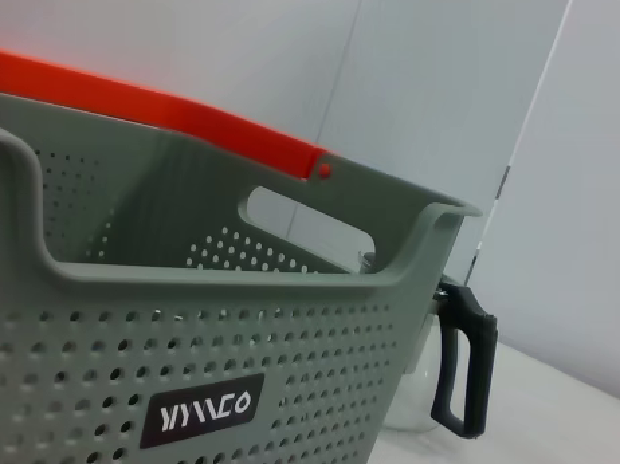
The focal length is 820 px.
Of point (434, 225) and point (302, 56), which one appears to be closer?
point (434, 225)

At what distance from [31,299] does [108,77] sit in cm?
32.7

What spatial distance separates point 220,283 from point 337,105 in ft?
1.53

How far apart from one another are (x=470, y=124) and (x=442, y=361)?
0.38m

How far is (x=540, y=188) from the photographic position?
1005mm

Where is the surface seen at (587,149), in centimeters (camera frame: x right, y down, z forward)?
(32.5, -9.7, 97.7)

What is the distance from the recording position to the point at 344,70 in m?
0.71

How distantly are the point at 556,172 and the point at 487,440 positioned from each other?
43.2 cm

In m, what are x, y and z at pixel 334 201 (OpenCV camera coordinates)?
(0.015, -0.019, 0.503)

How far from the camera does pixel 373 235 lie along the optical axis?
48.2 cm

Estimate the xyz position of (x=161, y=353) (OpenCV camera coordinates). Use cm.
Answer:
(-5.0, 4.1, 27.7)

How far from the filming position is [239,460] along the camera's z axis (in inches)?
13.08

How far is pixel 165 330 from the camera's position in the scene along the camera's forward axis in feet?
0.90

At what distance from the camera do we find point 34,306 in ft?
0.76

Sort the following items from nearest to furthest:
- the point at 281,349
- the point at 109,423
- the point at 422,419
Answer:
the point at 109,423, the point at 281,349, the point at 422,419

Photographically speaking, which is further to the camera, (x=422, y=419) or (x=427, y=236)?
(x=422, y=419)

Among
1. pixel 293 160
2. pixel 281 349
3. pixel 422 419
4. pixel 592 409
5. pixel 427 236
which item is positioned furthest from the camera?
pixel 592 409

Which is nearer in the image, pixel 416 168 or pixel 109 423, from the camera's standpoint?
pixel 109 423

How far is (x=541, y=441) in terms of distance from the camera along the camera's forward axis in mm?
712

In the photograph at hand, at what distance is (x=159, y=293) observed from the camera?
10.32 inches

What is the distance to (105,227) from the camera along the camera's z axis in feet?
1.81

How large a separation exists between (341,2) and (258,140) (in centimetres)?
19.7

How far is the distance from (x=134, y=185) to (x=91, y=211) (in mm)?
34
